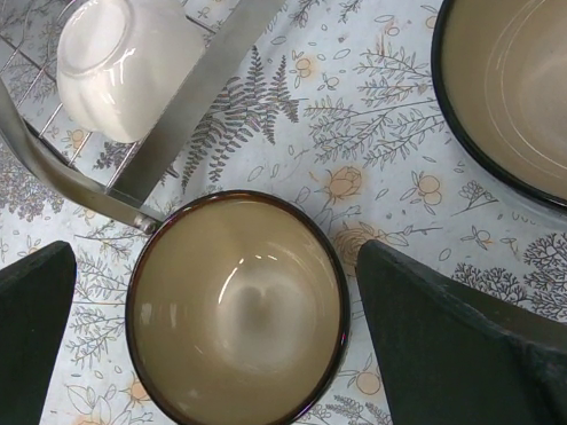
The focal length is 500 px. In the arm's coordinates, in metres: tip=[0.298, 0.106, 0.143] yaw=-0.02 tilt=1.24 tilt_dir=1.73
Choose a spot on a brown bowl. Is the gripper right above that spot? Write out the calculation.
Brown bowl: at (238, 316)
Where the gripper would land: (323, 294)
Gap right in the image ≈ -0.052 m
Gap up in the image ≈ -0.008 m
Image right, in the arm's axes = (cos(yaw), sin(yaw)) = (cos(-0.02), sin(-0.02)) = (1.000, -0.020)
Image up, in the arm's axes = (-sin(yaw), cos(yaw)) = (0.020, 1.000)
Move = gap right × image right + gap up × image up = -0.052 × (1.000, -0.020) + (-0.008) × (0.020, 1.000) = (-0.052, -0.007) m
Target = tip + move = (0.298, 0.106) + (-0.052, -0.007) = (0.246, 0.099) m
Distance to move = √((-0.052)² + (-0.007)²) = 0.052 m
Lined up (within 0.02 m)? 0.052 ≥ 0.02, so no
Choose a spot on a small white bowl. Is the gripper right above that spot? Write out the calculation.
Small white bowl: at (130, 42)
Where the gripper would land: (323, 294)
Gap right in the image ≈ -0.078 m
Gap up in the image ≈ 0.130 m
Image right, in the arm's axes = (cos(yaw), sin(yaw)) = (cos(-0.02), sin(-0.02)) = (1.000, -0.020)
Image up, in the arm's axes = (-sin(yaw), cos(yaw)) = (0.020, 1.000)
Move = gap right × image right + gap up × image up = -0.078 × (1.000, -0.020) + 0.130 × (0.020, 1.000) = (-0.075, 0.132) m
Target = tip + move = (0.298, 0.106) + (-0.075, 0.132) = (0.223, 0.238) m
Distance to move = √((-0.075)² + 0.132²) = 0.152 m
Lined up (within 0.02 m)? 0.152 ≥ 0.02, so no
